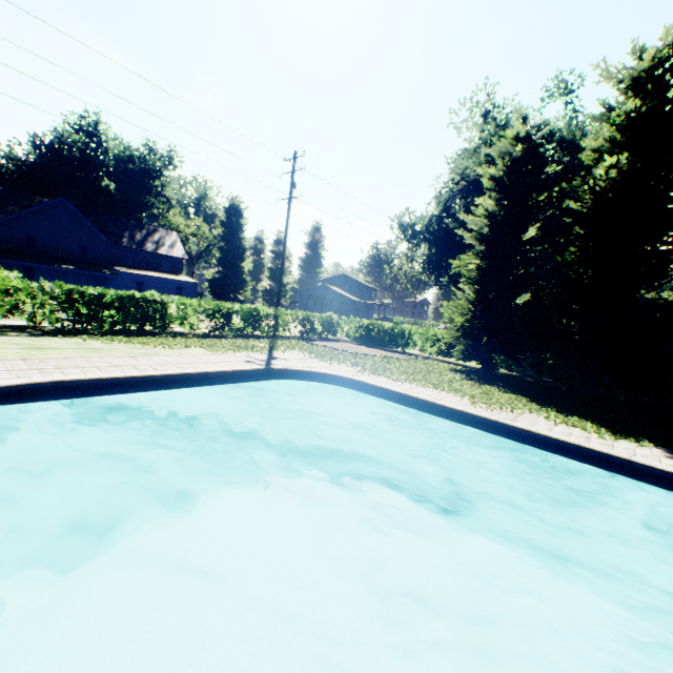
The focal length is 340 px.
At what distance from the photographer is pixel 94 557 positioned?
20.5ft

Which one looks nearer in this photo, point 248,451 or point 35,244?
point 248,451

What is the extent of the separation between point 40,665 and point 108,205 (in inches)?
2374

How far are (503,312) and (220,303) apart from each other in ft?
45.0

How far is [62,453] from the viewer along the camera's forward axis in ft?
23.6

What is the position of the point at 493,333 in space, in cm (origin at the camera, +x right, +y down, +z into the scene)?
(702, -12, 1502)

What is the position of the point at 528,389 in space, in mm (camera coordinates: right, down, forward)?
(7610, 2106, 13344)

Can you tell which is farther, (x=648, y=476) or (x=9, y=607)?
(x=648, y=476)

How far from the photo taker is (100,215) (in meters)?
46.8

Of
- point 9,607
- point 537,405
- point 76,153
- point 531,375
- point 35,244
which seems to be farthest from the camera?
point 76,153

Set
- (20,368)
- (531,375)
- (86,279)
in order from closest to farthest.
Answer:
(20,368) → (531,375) → (86,279)

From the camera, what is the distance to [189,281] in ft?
157

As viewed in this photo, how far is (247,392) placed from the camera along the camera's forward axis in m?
10.6

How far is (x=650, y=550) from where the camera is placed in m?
6.48

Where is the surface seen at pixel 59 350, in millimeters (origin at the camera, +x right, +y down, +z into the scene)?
(-8003, 410, 9719)

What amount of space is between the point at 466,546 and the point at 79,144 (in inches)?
3059

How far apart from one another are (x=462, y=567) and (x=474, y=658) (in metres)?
1.98

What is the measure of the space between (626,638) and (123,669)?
764 cm

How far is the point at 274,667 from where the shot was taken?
15.0ft

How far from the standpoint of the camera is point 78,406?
7273 millimetres

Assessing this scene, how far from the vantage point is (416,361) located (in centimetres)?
1759

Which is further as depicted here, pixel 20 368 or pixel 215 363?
pixel 215 363

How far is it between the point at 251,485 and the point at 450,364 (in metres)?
13.2
